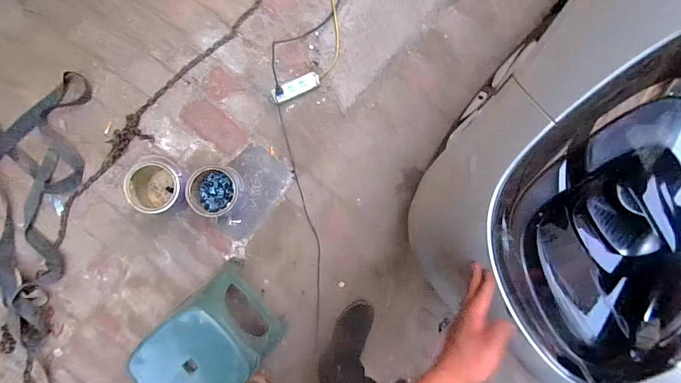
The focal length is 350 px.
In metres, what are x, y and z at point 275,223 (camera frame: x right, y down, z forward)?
(-0.227, 0.113, 1.218)

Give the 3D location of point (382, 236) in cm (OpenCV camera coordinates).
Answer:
(14.9, 15.8, 121.7)

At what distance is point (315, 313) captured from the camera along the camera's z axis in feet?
3.913

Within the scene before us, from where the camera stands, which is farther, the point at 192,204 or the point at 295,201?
the point at 295,201

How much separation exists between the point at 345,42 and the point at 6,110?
45.94 inches

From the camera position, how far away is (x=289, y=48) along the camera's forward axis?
1.230 m

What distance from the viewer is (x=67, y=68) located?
118.0cm

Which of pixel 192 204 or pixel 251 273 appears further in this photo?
pixel 251 273

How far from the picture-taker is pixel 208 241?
47.38 inches

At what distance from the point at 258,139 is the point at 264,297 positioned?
1.795ft

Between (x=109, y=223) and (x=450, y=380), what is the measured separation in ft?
3.961

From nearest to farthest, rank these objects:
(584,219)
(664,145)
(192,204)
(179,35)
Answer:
1. (664,145)
2. (584,219)
3. (192,204)
4. (179,35)

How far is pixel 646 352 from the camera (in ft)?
1.401

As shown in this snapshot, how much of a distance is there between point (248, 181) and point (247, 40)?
0.491m

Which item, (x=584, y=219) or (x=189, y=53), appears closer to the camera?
(x=584, y=219)

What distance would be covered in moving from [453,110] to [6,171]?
1549 mm

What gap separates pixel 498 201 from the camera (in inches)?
20.17

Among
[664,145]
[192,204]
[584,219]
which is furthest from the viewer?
[192,204]

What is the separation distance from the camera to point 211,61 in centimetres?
121.2

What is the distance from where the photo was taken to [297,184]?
47.81 inches

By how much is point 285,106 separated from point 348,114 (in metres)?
0.223

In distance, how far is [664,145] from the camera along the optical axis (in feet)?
1.237

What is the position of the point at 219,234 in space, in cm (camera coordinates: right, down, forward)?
(-41.8, 14.9, 120.3)
